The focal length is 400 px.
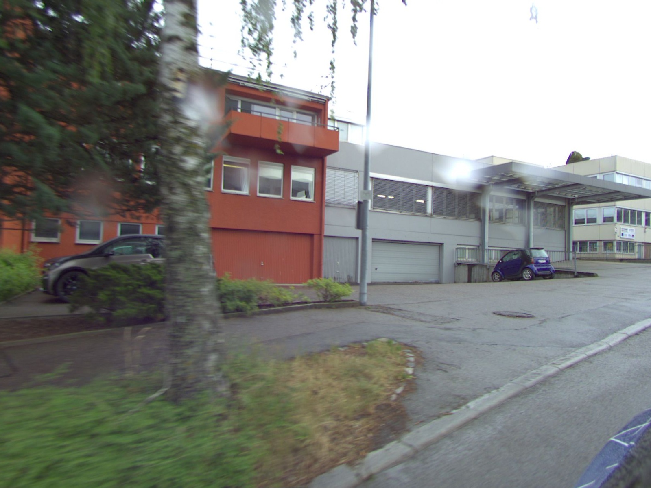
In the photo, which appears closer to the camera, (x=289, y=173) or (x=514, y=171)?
(x=289, y=173)

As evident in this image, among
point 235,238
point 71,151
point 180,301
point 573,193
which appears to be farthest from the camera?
point 573,193

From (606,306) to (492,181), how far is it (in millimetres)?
18909

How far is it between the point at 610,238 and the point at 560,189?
60.0ft

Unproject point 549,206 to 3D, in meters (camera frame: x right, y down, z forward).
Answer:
(16.48, -2.68, 30.92)

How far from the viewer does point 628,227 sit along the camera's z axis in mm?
41073

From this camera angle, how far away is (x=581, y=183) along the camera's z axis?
26.7 metres

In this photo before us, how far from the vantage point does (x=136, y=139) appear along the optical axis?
6.37 metres

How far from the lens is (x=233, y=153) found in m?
18.6

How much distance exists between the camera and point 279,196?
776 inches

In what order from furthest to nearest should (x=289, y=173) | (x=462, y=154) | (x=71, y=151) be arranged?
1. (x=462, y=154)
2. (x=289, y=173)
3. (x=71, y=151)

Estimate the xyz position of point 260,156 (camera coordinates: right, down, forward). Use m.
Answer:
(-3.15, -4.05, 19.30)

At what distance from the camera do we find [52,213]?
15.9ft

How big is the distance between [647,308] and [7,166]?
39.4 ft

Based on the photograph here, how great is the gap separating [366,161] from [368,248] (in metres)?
4.78

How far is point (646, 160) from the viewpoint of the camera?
42.8m

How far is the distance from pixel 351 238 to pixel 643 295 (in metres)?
13.3

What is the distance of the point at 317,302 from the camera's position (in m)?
7.97

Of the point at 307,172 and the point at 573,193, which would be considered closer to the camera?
the point at 307,172

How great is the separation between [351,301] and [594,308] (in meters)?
5.30

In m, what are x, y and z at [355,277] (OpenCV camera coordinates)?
(1.68, 1.81, 22.80)

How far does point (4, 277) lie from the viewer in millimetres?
8284

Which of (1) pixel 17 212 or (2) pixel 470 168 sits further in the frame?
(2) pixel 470 168
